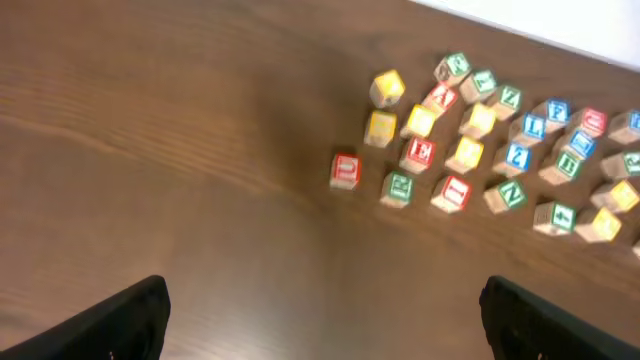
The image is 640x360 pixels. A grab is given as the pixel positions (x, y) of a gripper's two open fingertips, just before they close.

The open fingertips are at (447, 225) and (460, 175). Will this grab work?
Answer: Yes

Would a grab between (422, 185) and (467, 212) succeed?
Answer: Yes

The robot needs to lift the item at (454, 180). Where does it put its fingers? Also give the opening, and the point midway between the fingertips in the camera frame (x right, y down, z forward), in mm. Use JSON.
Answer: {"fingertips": [[440, 170], [456, 221]], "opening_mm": 67, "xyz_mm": [156, 19, 404]}

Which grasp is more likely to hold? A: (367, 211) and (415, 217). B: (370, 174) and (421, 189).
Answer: B

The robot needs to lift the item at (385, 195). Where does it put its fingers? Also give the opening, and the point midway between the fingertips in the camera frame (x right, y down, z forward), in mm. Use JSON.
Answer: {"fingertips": [[373, 185], [413, 198]], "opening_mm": 51, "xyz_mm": [86, 15, 396]}

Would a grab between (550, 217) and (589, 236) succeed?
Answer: No

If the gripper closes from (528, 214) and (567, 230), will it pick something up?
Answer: Yes

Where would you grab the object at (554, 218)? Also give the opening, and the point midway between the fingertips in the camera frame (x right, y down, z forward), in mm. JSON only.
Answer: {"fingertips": [[543, 240], [550, 200]], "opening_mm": 56, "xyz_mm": [286, 50, 411]}

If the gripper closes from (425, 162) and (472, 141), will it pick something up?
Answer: No

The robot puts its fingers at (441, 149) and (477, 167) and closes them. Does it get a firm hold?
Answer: Yes

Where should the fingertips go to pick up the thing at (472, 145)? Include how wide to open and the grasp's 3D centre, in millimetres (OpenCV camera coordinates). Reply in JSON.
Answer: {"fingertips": [[442, 145], [475, 172]], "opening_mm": 55, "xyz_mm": [176, -28, 419]}

